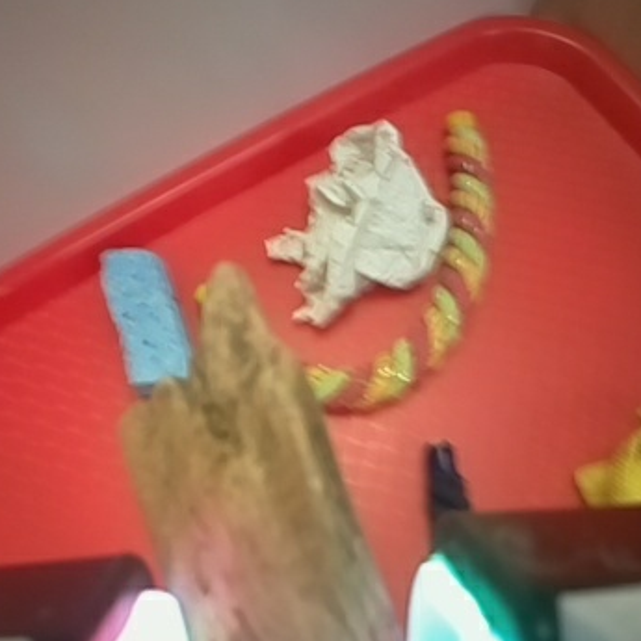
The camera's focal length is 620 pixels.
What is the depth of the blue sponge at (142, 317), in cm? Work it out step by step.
Real size ≈ 2.9 cm
Endpoints: (116, 325), (179, 307)
Apparent size = √((179 - 116)² + (325 - 307)²) = 66 px
Distance from the camera = focal length · real size / apparent size = 620 · 2.9 / 66 = 27.2 cm
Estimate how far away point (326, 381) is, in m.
0.258
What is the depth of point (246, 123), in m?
0.306
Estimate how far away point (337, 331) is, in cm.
27.9
